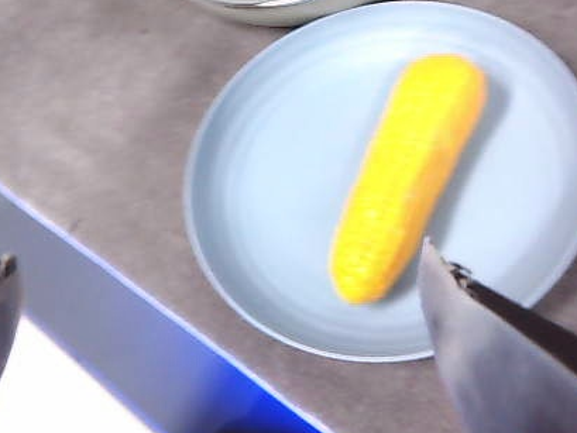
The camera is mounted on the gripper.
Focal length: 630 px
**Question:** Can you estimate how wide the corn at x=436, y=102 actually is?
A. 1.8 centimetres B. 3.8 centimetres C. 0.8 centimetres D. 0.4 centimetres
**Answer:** B. 3.8 centimetres

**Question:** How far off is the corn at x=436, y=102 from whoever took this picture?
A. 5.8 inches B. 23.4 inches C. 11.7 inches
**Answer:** C. 11.7 inches

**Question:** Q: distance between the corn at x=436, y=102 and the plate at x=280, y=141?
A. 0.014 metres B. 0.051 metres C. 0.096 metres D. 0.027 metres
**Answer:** C. 0.096 metres

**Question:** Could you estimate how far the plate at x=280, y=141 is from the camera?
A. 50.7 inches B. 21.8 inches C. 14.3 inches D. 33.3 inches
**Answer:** C. 14.3 inches

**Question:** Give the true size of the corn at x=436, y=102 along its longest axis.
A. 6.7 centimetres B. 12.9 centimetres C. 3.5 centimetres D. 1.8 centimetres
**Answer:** B. 12.9 centimetres

